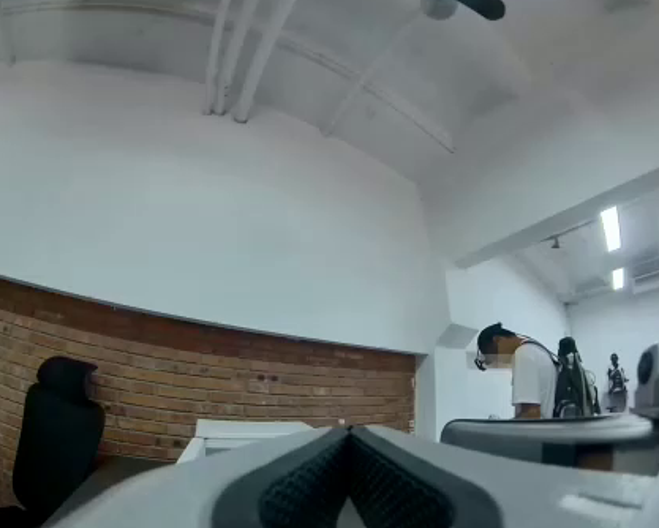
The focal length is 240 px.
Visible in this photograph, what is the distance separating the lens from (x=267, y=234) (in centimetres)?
135.2

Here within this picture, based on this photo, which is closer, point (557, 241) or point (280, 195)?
point (280, 195)

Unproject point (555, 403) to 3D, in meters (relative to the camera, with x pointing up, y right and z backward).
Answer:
(-0.616, 1.081, -0.718)

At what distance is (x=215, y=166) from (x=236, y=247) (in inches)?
21.61

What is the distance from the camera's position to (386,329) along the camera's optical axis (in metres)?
1.47

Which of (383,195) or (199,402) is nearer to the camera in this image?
(199,402)

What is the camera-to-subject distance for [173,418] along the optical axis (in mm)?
870

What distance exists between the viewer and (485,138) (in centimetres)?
176.3

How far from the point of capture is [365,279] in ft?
5.12

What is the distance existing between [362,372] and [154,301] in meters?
1.24

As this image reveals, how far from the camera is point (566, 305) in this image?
4341 millimetres

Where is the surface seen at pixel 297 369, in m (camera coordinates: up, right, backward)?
(-0.580, -0.186, -1.242)

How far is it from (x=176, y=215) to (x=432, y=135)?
2017 mm

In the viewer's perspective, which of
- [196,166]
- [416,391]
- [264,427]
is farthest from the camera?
[416,391]

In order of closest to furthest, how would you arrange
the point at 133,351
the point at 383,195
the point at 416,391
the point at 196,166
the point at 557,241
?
the point at 133,351 < the point at 196,166 < the point at 416,391 < the point at 383,195 < the point at 557,241

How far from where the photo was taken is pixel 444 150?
2.06 metres

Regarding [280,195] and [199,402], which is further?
[280,195]

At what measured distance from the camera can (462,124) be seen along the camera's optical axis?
6.358 ft

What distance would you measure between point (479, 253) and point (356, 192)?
3.471 ft

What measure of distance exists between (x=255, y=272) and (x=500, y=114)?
7.619 feet

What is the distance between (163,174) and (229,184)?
1.233ft

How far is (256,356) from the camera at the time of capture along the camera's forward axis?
3.858 ft

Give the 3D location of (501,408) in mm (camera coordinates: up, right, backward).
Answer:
(-1457, 1819, -1827)
